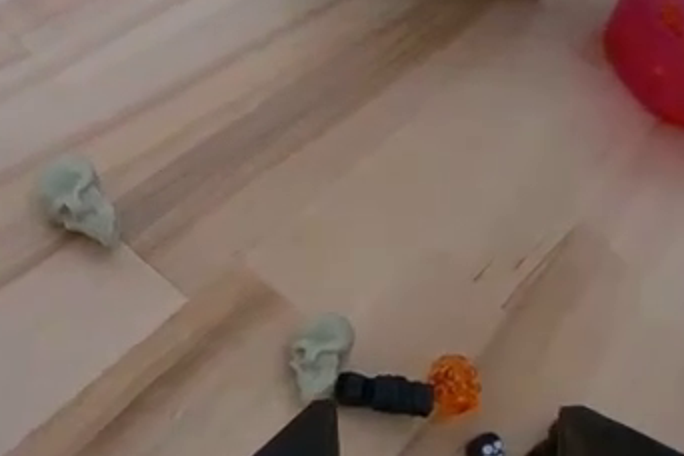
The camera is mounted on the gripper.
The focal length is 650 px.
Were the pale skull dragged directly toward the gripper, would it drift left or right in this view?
Right.
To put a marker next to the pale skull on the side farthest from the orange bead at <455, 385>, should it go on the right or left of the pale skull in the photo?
Left.
